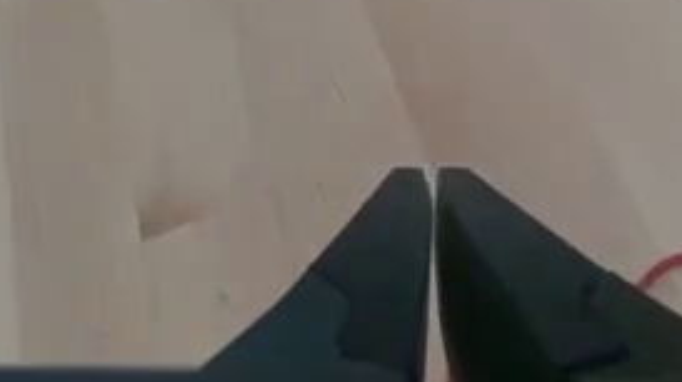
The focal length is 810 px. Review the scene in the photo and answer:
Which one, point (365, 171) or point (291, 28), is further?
point (291, 28)

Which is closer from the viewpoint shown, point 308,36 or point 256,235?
point 256,235

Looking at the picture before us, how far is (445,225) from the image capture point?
0.328 ft

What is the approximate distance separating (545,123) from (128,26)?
0.523ft

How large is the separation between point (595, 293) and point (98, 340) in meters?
0.207

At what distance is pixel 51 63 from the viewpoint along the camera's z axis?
0.305m

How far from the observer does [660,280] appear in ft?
0.695

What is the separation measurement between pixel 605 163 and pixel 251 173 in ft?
0.354

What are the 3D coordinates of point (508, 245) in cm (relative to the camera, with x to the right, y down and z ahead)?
(1.7, 0.5, 8.3)

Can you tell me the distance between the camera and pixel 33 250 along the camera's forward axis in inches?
10.75

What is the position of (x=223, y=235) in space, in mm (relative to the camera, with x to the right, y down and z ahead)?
(-36, 13, 254)

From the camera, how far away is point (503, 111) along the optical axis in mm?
242

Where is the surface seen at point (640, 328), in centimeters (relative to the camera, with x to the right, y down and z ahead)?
(2.4, 1.1, 6.8)

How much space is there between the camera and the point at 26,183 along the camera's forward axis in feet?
0.937

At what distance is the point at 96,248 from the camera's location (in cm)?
26.6

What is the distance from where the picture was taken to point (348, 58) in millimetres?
266

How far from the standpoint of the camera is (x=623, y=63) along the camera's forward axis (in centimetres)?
23.7

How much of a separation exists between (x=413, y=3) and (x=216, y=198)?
91 mm

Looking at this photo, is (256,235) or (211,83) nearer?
(256,235)

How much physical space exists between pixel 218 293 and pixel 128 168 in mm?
58

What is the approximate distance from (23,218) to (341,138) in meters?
0.114
